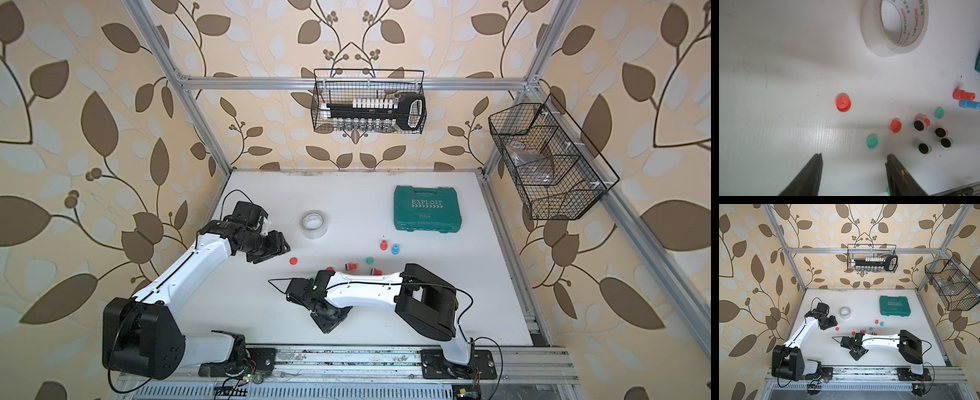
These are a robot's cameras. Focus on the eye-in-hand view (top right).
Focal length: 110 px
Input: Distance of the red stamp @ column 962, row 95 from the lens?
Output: 26.9 cm.
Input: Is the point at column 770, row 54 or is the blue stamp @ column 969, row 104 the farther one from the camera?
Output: The blue stamp @ column 969, row 104.
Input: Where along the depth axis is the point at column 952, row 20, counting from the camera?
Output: 23.6 cm.
